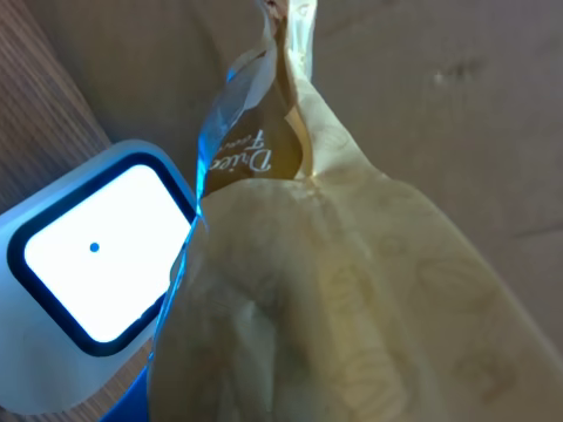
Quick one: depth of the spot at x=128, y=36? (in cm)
Roughly 25 cm.
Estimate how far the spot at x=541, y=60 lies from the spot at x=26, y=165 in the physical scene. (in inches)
Straight line: 11 in.
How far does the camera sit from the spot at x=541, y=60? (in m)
The camera is 0.19 m from the spot at x=541, y=60.
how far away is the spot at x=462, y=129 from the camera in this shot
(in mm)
It's roughly 211 mm from the lens.
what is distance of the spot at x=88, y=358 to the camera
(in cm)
Roughly 16 cm from the viewpoint.
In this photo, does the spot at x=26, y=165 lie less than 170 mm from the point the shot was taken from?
no
